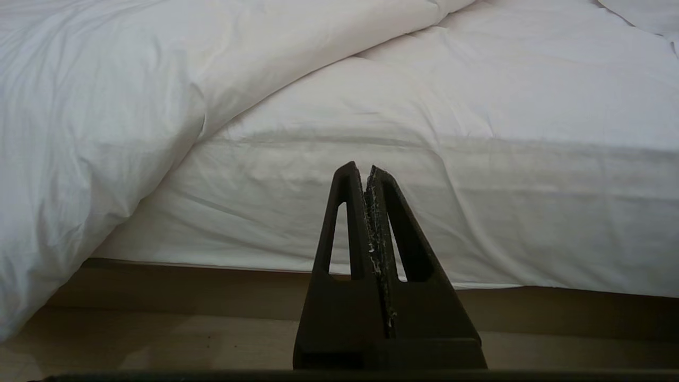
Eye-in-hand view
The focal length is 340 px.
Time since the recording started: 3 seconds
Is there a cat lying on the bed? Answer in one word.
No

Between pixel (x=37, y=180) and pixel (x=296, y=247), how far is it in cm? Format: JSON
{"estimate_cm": 29.7}

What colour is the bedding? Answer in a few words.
It is white

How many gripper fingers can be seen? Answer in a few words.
Two fingers

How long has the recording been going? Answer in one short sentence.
The recording has been going for 3 seconds.

